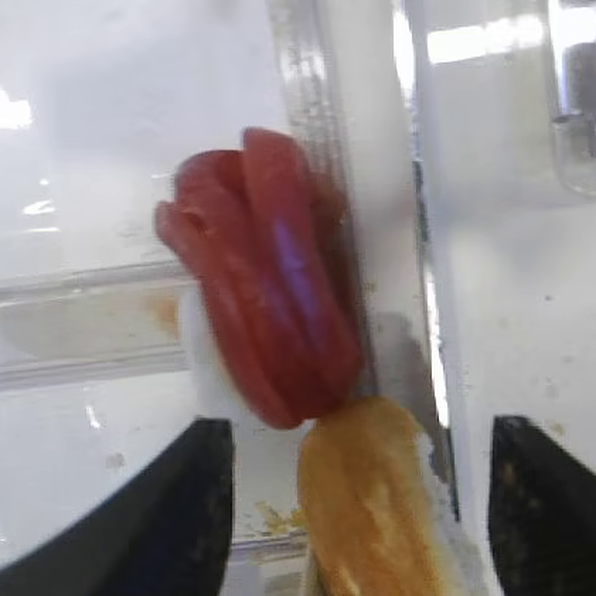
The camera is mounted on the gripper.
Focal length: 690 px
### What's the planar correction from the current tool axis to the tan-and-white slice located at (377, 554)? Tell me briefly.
You'd move 0.5 cm to the right and 6.4 cm down.

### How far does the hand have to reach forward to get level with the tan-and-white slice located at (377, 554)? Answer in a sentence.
Moving straight along its axis, the tool tip reaches the level of the tan-and-white slice located at (377, 554) after 5.2 cm.

